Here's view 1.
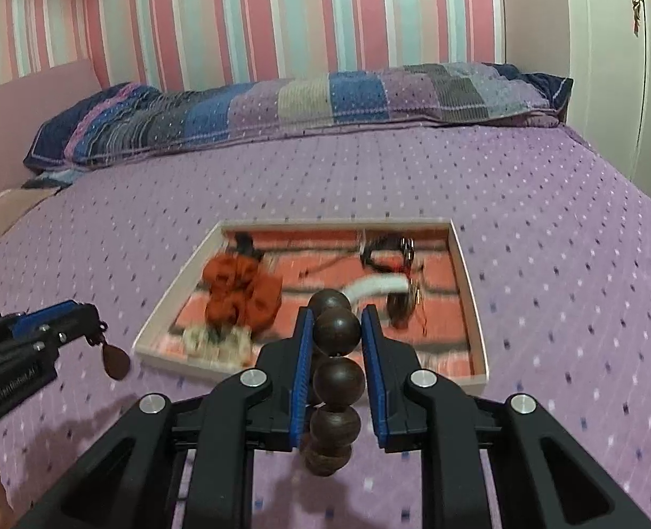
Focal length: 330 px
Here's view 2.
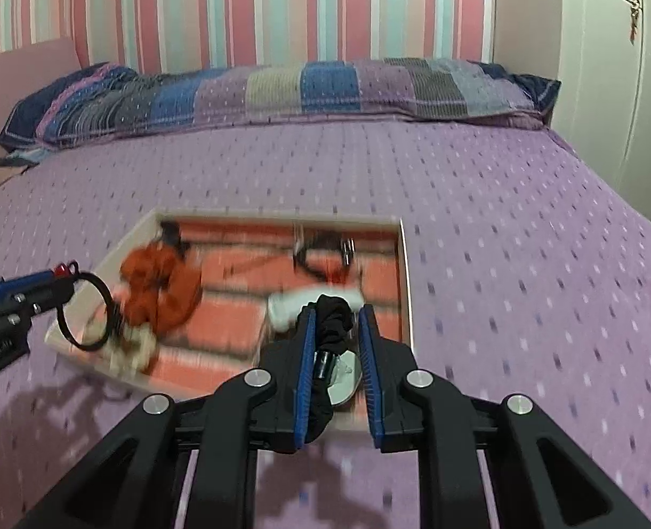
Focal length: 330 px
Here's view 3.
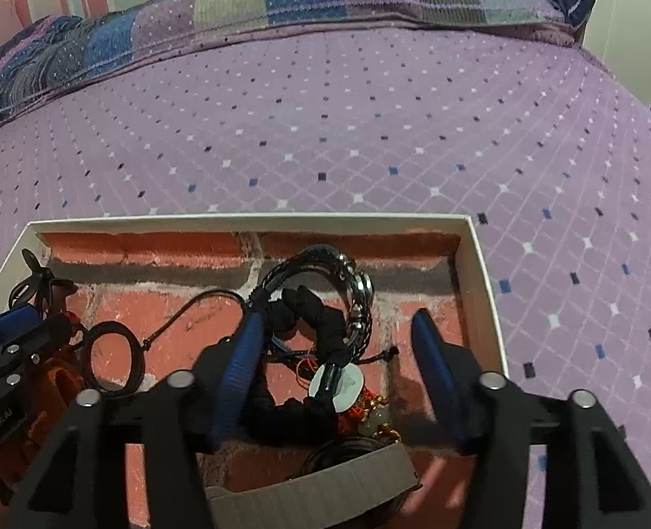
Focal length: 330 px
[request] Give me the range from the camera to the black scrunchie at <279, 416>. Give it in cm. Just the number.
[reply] 12
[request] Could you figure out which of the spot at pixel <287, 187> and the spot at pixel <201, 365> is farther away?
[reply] spot at pixel <287, 187>
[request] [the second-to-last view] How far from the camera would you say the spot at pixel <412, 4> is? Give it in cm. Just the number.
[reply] 108
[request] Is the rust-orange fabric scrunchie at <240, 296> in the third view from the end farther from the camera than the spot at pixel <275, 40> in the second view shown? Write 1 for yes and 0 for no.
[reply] 0
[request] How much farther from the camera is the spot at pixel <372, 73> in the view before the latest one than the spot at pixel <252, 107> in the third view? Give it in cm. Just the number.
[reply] 51
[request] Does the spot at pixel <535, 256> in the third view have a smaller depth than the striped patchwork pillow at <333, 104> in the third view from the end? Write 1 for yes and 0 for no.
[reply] 1
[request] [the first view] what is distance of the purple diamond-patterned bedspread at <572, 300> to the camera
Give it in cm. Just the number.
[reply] 30
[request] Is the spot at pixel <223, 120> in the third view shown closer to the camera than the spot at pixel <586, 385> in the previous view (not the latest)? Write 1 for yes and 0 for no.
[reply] 0
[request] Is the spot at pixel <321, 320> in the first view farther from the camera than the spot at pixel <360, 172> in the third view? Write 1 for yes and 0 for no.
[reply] 0
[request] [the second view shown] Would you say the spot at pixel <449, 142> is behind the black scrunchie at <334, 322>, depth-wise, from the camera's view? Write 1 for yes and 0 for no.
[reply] 1
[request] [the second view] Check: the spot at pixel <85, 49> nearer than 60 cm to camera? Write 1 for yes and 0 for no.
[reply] 0
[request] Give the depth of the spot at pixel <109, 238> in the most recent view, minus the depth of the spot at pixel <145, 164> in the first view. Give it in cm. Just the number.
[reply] -74
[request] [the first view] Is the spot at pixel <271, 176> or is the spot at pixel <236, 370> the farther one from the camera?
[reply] spot at pixel <271, 176>
